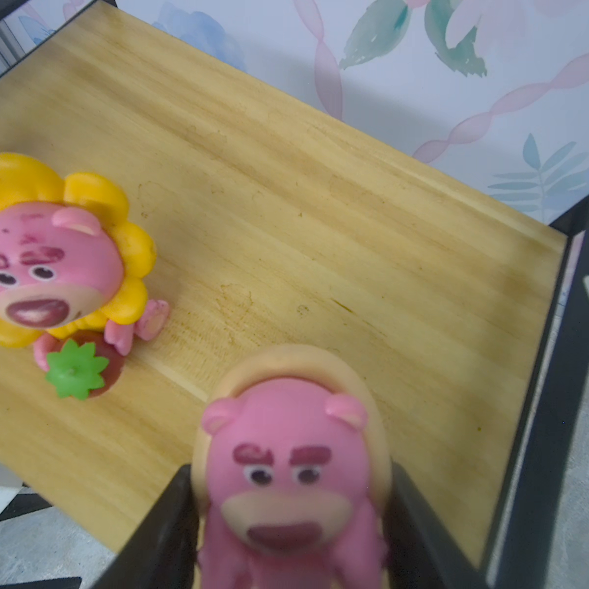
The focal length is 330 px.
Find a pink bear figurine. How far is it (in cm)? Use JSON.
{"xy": [289, 475], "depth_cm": 7.4}
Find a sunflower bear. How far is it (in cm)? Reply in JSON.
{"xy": [50, 258], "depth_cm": 8.5}
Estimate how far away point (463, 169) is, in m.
0.431
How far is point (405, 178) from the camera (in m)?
0.165
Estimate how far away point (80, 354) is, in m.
0.101
